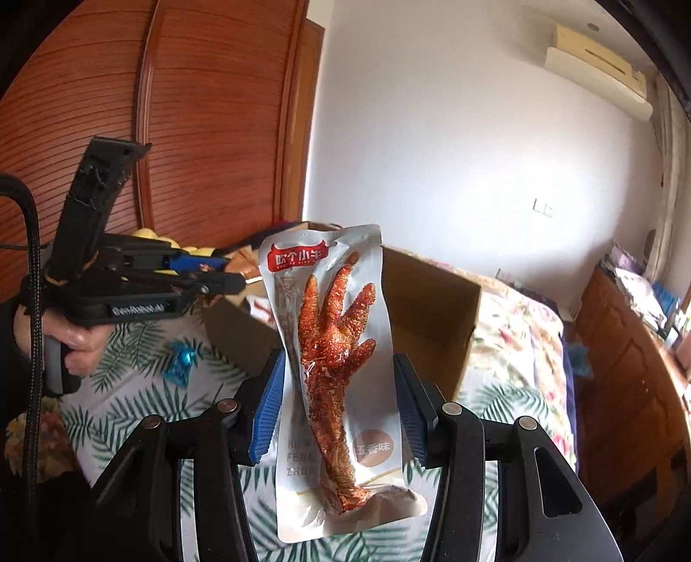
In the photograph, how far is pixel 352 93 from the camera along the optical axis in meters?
1.69

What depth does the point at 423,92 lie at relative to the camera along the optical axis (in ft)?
4.75

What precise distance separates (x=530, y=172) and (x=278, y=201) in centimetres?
164.6

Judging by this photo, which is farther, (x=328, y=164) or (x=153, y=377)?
(x=328, y=164)

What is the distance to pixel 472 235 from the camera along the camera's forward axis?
5.770 feet

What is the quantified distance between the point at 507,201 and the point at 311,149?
163.5 cm

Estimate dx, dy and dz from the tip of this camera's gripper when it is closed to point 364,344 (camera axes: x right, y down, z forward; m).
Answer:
(0.012, -0.009, -0.006)

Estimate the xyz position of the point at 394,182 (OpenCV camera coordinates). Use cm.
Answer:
(43.7, -79.0, 188.8)

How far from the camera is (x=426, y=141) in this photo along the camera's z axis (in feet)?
5.33

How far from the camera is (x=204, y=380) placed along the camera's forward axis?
0.959 ft

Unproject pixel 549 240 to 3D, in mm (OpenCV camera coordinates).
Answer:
(1513, -328, 1438)

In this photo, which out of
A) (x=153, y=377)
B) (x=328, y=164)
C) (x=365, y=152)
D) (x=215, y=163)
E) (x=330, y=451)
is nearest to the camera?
(x=330, y=451)

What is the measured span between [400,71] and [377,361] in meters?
2.12

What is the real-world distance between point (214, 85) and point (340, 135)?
1.42m

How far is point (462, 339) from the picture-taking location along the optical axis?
28.1 cm

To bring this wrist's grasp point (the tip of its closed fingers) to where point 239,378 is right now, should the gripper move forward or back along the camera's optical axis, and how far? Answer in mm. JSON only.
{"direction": "forward", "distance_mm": 177}

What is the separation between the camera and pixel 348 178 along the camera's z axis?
205.9 cm

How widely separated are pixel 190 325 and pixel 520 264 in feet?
6.71

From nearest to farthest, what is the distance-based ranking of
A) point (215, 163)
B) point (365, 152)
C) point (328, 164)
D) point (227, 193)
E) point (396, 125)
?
1. point (215, 163)
2. point (227, 193)
3. point (396, 125)
4. point (365, 152)
5. point (328, 164)

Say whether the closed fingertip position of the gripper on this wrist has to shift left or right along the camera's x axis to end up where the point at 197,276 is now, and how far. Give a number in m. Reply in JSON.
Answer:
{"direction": "left", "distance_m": 0.097}

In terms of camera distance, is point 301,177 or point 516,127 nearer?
point 516,127

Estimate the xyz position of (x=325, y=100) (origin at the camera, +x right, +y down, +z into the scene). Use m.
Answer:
(-0.097, -1.541, 1.817)

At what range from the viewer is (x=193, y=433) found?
0.07 meters

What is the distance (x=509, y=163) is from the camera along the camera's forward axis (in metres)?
1.38

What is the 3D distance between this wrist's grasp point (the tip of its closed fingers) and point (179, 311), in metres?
0.10

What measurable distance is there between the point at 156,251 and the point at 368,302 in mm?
181

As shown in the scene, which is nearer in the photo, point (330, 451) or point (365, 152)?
point (330, 451)
